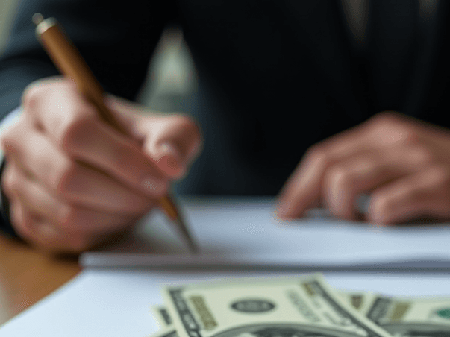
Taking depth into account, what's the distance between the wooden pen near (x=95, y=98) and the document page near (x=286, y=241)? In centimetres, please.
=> The distance of the wooden pen near (x=95, y=98) from the document page near (x=286, y=241) is about 12.1 centimetres.
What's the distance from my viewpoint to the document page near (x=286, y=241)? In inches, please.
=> The document page near (x=286, y=241) is at a depth of 18.7 inches.
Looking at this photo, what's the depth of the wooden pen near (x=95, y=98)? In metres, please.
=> The distance from the camera to the wooden pen near (x=95, y=98) is 0.450 metres.
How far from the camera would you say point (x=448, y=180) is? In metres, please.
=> The z-distance from the camera to point (x=448, y=180) is 0.520 metres.
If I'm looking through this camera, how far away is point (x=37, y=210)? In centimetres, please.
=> The distance from the camera to point (x=37, y=210) is 46.2 centimetres.
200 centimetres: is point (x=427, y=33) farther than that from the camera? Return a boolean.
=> false
